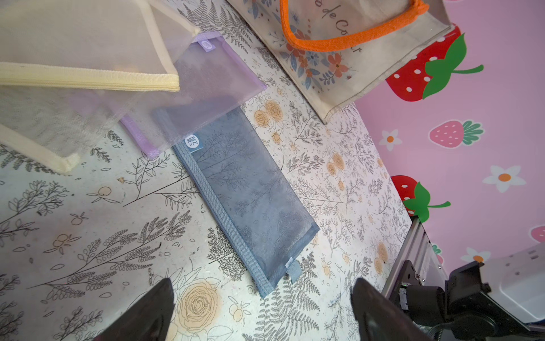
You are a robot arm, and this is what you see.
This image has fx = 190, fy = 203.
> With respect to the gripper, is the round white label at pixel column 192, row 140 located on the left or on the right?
Left, I think.
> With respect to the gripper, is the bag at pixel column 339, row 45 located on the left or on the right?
Right, I think.
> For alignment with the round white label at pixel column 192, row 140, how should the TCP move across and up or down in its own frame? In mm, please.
The alignment correction needed for the round white label at pixel column 192, row 140 in the gripper's frame is 87 mm to the left and 23 mm up.
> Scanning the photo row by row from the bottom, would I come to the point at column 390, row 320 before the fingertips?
Yes.
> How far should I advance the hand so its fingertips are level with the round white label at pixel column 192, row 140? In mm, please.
The round white label at pixel column 192, row 140 is 156 mm ahead.
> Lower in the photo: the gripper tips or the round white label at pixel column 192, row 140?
The gripper tips are lower in the photo.
